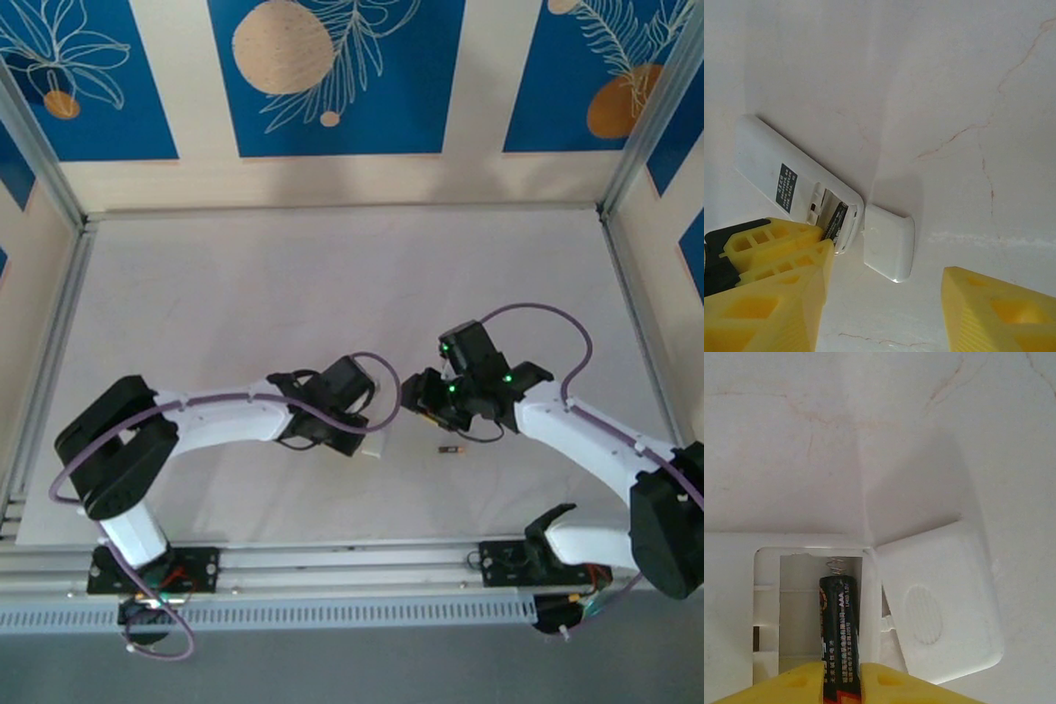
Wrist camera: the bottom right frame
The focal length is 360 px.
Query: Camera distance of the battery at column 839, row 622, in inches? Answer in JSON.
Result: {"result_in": 3.7}
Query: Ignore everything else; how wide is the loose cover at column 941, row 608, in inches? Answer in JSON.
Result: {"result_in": 1.3}
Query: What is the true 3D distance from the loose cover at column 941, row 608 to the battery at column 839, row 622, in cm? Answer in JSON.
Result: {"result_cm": 3.6}
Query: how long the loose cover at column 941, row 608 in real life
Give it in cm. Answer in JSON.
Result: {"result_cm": 4.8}
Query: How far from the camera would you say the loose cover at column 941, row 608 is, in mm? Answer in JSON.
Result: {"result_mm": 110}
